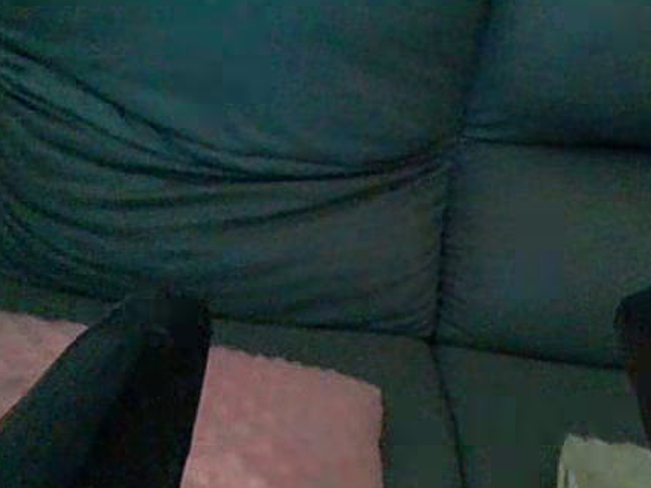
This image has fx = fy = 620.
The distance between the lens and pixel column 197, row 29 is 57.5 cm.
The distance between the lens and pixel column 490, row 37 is 60.7 cm.
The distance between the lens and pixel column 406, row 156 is 63.5 cm.
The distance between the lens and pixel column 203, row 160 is 59.7 cm.
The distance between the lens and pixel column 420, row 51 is 61.8 cm.
